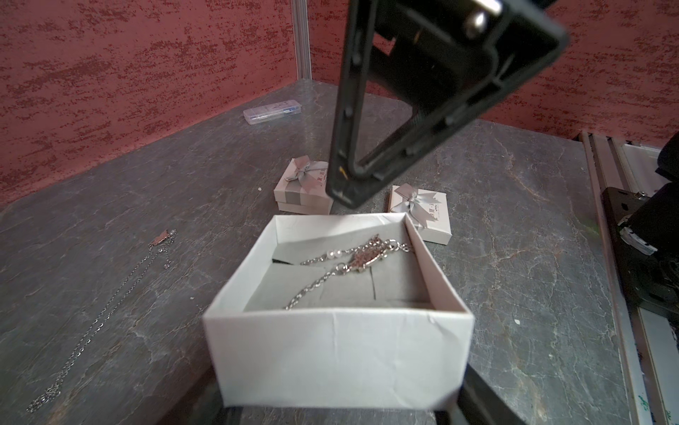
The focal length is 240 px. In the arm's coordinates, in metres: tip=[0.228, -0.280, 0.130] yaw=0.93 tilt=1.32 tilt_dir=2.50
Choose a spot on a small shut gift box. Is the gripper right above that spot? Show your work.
Small shut gift box: pixel (303, 187)
Going straight down, the gripper lands at: (336, 419)
Offset right in the image ≈ -0.044 m
Offset up in the image ≈ 0.215 m
Image right, in the arm's axes = (cos(yaw), sin(yaw)) = (cos(0.93), sin(0.93)) = (0.598, 0.802)
Image up, in the arm's axes = (-sin(yaw), cos(yaw)) = (-0.802, 0.598)
Move = offset right × image right + offset up × image up = -0.044 × (0.598, 0.802) + 0.215 × (-0.802, 0.598) = (-0.199, 0.093) m
Target = tip + move = (0.228, -0.280) + (-0.199, 0.093) = (0.029, -0.187) m
Length of the move = √((-0.199)² + 0.093²) = 0.220 m
Lined up (within 0.02 m)? 0.220 ≥ 0.02, so no
